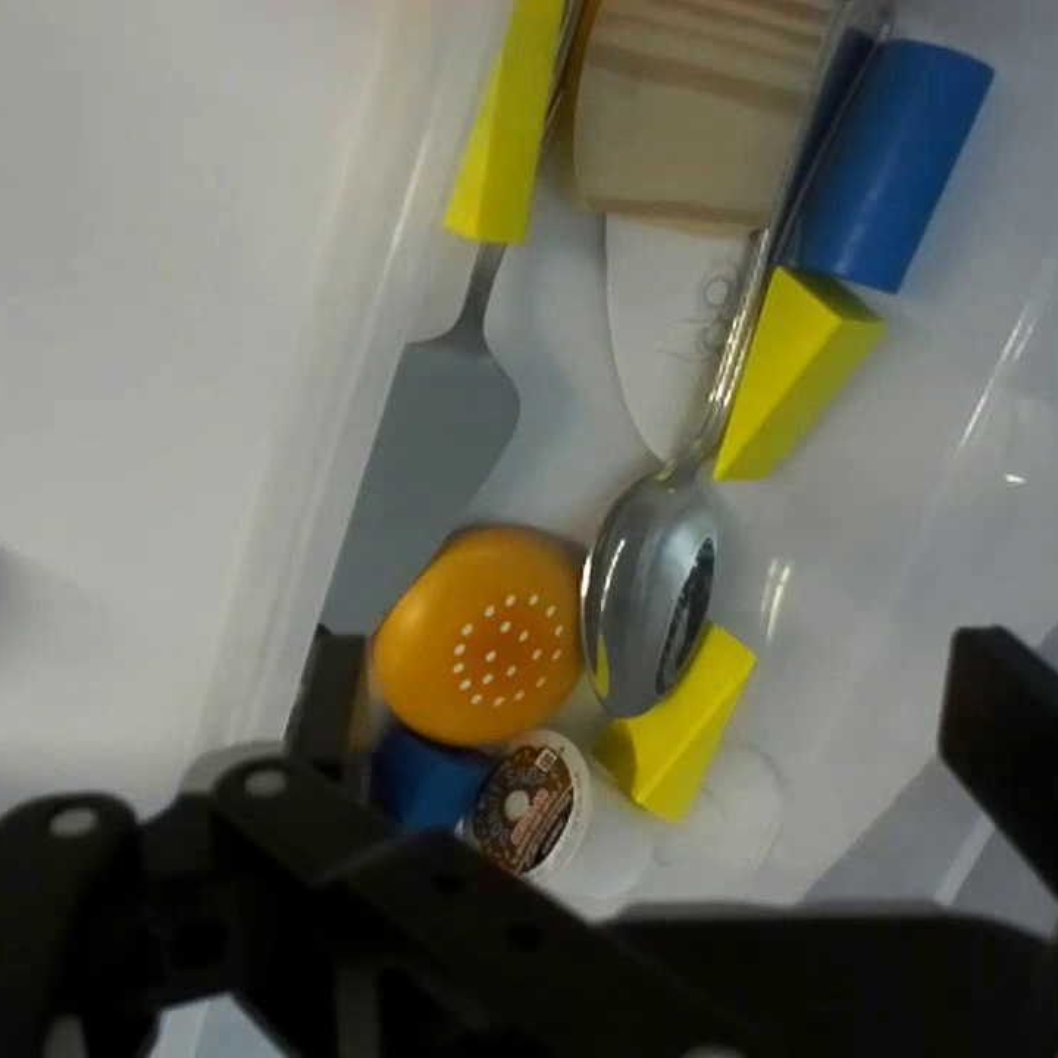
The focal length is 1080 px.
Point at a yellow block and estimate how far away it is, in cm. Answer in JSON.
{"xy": [682, 720], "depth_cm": 36.8}
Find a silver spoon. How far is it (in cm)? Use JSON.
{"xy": [653, 588], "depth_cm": 34.4}
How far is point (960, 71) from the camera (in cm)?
29.1
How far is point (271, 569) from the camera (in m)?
0.32
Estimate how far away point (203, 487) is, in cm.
29.6
